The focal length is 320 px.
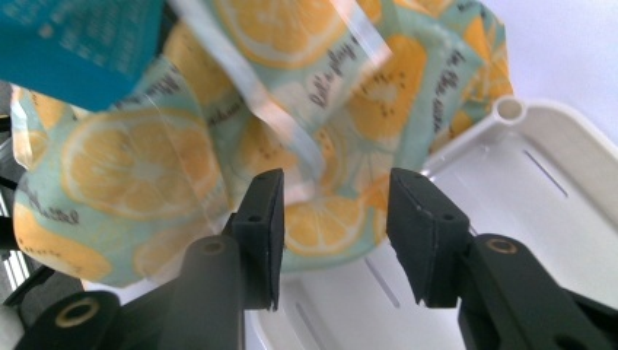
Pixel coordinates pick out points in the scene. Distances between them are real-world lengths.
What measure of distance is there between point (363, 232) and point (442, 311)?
85 mm

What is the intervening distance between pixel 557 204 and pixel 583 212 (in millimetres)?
13

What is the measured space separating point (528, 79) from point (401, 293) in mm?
162

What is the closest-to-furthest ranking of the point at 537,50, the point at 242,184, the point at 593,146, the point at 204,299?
the point at 204,299 → the point at 242,184 → the point at 593,146 → the point at 537,50

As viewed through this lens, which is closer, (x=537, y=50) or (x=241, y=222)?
(x=241, y=222)

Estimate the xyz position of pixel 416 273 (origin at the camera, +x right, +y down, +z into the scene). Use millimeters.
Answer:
(27, 25, 79)

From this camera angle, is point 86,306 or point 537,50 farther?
point 537,50

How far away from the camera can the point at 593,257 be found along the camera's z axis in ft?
0.58

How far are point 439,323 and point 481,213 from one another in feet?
0.23

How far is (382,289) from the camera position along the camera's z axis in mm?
199

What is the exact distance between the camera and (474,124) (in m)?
0.18

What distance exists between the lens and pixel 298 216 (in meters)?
0.15

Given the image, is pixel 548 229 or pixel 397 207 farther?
pixel 548 229

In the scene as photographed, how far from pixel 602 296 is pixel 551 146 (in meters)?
0.09

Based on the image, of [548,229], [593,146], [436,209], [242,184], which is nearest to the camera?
[436,209]

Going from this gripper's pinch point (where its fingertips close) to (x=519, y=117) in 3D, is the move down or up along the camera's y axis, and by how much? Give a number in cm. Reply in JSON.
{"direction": "up", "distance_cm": 3.7}

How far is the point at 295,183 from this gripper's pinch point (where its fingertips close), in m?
0.03

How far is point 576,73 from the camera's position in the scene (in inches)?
7.86

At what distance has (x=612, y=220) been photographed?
0.18m

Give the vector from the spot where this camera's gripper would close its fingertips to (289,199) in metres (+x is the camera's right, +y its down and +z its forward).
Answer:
(-0.018, 0.005, 0.034)

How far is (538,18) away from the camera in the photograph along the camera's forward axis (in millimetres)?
212

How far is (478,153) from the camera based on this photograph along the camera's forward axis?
0.20 meters

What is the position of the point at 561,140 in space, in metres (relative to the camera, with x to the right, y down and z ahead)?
(0.142, -0.019, 0.176)

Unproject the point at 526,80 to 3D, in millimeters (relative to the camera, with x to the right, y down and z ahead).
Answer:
(143, -61, 206)

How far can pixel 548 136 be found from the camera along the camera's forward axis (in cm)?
18.2

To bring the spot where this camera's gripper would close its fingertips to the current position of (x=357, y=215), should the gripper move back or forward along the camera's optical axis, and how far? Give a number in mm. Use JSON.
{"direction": "forward", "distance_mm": 39}

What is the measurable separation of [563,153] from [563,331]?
0.582ft
